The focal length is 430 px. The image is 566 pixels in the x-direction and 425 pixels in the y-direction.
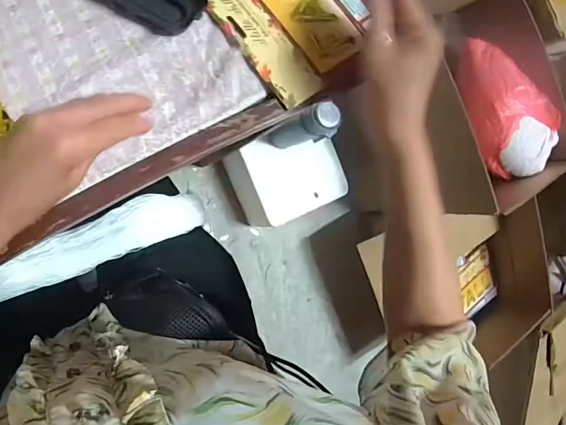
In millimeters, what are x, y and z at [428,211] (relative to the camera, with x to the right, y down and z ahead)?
(132, -4, 376)

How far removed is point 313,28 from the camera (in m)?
0.424

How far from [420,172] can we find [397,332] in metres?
0.151

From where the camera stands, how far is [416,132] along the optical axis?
0.362 meters

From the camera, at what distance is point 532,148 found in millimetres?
864

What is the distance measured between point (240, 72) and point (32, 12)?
214 mm

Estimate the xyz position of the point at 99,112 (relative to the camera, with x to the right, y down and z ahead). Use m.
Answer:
(-0.131, -0.077, 0.292)

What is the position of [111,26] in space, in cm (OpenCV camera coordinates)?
(-15.3, -18.5, 36.6)

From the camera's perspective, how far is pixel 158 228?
1.765ft

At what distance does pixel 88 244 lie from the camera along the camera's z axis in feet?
1.674

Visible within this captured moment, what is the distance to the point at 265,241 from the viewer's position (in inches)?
45.70

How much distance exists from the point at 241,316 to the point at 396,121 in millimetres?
334

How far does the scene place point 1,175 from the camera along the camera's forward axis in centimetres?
24.5

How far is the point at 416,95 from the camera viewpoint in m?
0.350

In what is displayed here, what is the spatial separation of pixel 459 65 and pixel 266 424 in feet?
3.145

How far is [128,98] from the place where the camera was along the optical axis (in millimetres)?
310
